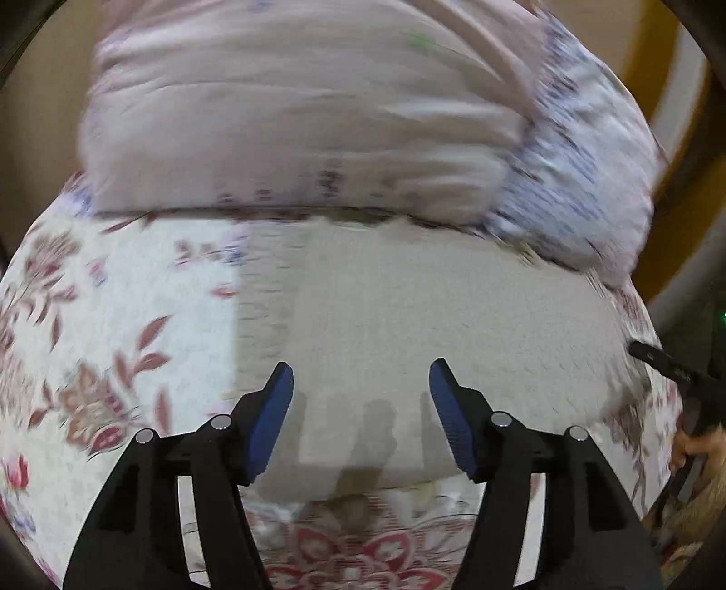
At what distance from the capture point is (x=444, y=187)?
0.917ft

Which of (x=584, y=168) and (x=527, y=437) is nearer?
(x=527, y=437)

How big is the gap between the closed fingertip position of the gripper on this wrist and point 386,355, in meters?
0.066

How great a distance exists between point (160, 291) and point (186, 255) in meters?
0.042

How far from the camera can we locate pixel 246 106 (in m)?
0.173

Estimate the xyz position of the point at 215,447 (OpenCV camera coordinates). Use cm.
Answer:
(-3.9, 4.1, 6.0)

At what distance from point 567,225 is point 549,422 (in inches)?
10.69

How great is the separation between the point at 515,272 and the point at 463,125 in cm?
17.8

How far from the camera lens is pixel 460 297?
247 mm

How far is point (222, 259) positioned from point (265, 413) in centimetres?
17.7

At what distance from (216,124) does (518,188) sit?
35.2 cm

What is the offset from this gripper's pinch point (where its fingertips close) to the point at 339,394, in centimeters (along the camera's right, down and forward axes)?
(-1.3, 2.7, 3.6)

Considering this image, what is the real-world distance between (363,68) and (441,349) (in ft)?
0.767

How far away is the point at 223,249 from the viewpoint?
0.223 metres

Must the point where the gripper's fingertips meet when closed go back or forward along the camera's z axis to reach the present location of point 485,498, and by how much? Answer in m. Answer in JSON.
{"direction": "back", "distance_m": 0.084}

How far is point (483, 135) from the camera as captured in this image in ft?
0.811

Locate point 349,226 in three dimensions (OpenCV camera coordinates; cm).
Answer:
(-1.2, -6.7, 27.1)

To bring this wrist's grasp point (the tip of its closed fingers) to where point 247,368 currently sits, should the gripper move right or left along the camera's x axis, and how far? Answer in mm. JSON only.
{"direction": "left", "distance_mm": 72}

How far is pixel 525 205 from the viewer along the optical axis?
12.12 inches

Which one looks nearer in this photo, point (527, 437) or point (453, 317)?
point (527, 437)

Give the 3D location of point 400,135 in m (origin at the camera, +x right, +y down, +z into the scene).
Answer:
(0.035, -0.143, 0.221)

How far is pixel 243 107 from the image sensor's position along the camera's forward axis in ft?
0.569

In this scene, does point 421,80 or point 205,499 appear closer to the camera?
point 205,499

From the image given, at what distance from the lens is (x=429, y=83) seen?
0.189m

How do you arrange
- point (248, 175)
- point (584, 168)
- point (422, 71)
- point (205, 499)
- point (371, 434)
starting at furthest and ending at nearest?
point (584, 168) → point (248, 175) → point (422, 71) → point (371, 434) → point (205, 499)

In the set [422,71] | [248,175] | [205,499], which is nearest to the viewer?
[205,499]

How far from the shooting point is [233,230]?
239 millimetres
